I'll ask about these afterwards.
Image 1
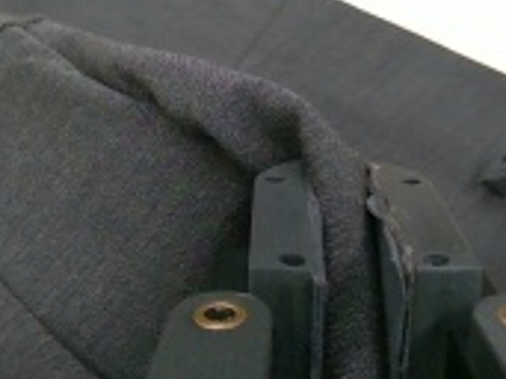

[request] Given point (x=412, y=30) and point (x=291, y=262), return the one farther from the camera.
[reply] point (x=412, y=30)
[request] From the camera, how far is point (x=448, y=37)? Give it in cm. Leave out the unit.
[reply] 30.0
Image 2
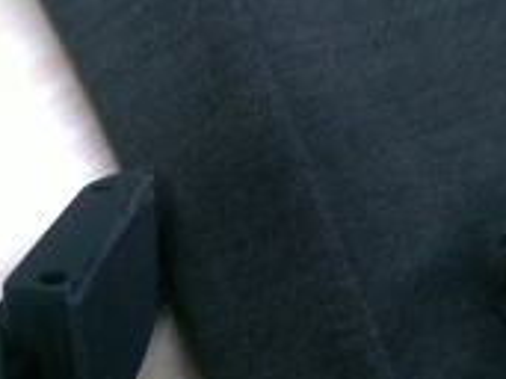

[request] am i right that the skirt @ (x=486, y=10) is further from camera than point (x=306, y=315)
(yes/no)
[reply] Yes
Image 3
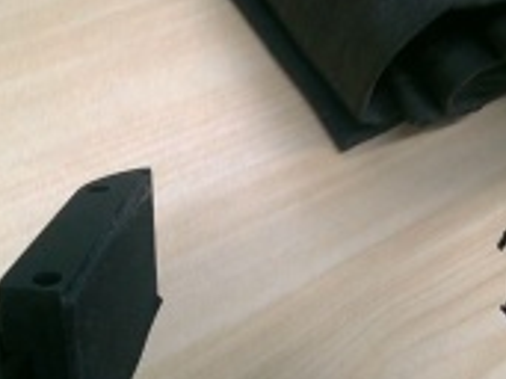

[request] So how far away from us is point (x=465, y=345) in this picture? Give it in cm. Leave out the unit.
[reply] 14.6
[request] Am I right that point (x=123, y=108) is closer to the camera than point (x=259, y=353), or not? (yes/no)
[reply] No
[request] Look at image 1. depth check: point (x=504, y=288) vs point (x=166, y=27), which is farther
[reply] point (x=166, y=27)
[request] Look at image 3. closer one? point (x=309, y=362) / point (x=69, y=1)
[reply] point (x=309, y=362)
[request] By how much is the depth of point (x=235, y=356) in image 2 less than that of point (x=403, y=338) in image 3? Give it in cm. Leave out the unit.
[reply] 5.4
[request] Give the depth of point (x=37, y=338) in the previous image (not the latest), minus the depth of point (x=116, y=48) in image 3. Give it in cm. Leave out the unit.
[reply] -10.4
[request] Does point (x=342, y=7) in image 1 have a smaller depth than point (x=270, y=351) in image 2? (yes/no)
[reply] No
